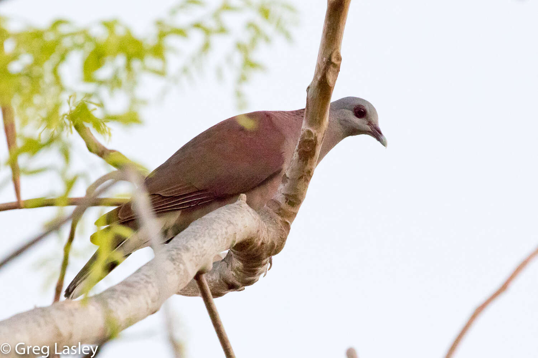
which is nearer, the spot at pixel (344, 113) or the spot at pixel (141, 286)
The spot at pixel (141, 286).
How far does the dove at (219, 176) lie from the point of view of this shot in millimeters? Roughly is fine.
629mm.
Find the distance between the dove at (219, 176) and the spot at pixel (344, 113). Give it in millimeters. Roughly is fine.
136mm.
The spot at pixel (182, 182) is how far from the camera in millimeters? Roughly is fine.
616mm.
I'd like the distance from the camera to the spot at pixel (212, 198). Give it in millimeters. Roughly is fine.
625mm.
Next, the distance between the spot at pixel (182, 182) and the spot at pixel (141, 286). Give it in millimeters. Roughly is fine.
253mm.
